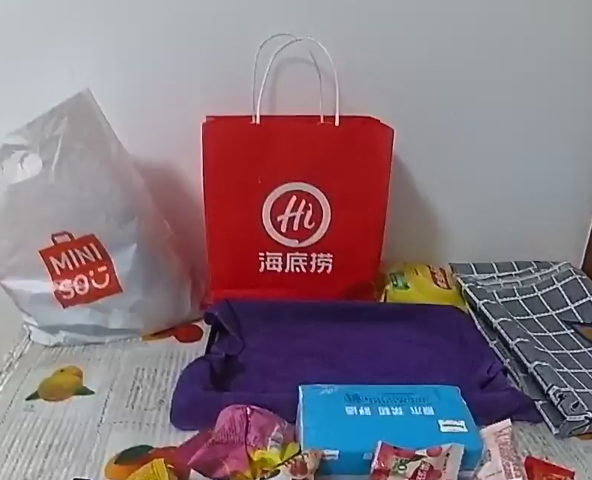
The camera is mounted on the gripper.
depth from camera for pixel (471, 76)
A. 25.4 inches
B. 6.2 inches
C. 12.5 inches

A.

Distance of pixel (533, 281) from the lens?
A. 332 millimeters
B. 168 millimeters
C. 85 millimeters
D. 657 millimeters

D.

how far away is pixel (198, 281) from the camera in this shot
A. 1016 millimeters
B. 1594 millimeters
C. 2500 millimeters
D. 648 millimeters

D.

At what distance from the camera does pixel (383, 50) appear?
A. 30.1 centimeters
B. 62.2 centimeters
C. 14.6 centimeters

B.

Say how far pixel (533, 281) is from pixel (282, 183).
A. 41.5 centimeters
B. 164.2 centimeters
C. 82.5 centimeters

A.

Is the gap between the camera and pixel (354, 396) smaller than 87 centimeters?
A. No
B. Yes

B.

